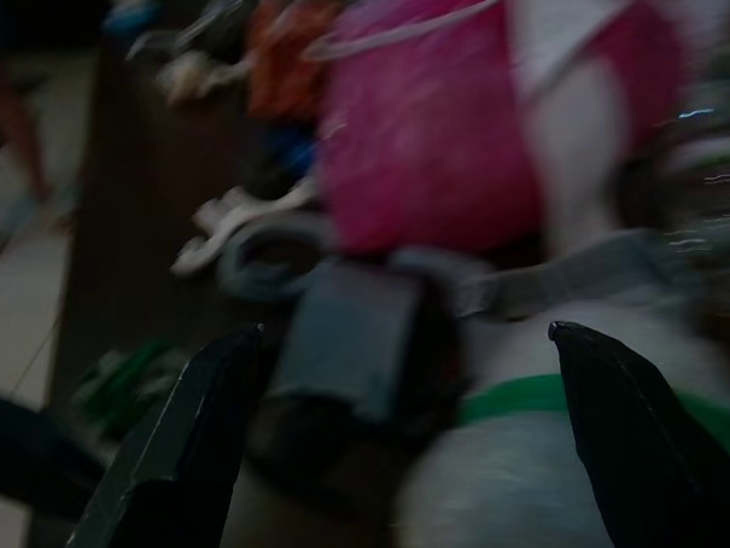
1. which of pixel 367,68 and pixel 116,394 does the camera see from farther away
Pixel 367,68.
2. Find the distance between pixel 368,208 and the camera. I need it in m.
0.222 meters.
3. How far off is pixel 537,505 from whoever took this picture in m?
0.096 meters.
4. Estimate depth: pixel 550,237. I need it in m.
0.232 meters.
